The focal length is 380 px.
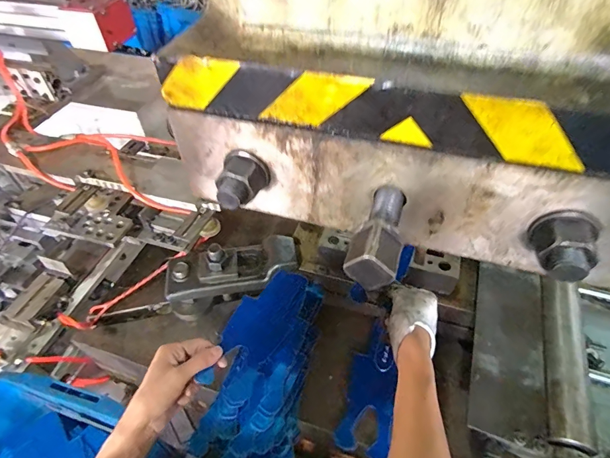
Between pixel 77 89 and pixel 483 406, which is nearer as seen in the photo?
pixel 483 406

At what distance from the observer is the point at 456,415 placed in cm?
50.2

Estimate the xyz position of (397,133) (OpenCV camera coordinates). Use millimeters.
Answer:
(66, -68, 269)

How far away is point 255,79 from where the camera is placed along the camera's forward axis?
0.897 ft

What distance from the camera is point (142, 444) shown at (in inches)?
14.66

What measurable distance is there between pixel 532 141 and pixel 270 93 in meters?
0.181

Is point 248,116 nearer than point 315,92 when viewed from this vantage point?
No

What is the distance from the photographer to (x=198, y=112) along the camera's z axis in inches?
12.35

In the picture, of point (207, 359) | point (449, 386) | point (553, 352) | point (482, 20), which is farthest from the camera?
point (449, 386)

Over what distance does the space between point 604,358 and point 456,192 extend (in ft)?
1.282

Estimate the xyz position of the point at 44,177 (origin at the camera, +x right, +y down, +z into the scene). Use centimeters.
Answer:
(-37.8, -7.5, 54.6)

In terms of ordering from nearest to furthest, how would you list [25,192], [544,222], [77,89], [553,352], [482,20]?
[482,20] < [544,222] < [553,352] < [25,192] < [77,89]

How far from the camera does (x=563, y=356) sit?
1.517 ft

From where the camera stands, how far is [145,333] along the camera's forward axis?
600 mm

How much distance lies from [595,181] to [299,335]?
14.40 inches

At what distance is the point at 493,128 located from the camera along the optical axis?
0.243m

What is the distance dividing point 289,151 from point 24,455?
70.3 centimetres

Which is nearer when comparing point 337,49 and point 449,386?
point 337,49

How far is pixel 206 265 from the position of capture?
552mm

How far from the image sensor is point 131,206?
0.644 metres

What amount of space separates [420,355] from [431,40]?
28.4 centimetres

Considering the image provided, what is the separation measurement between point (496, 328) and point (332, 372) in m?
0.230

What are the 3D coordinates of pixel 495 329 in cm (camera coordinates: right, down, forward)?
(24.5, 12.9, 48.4)
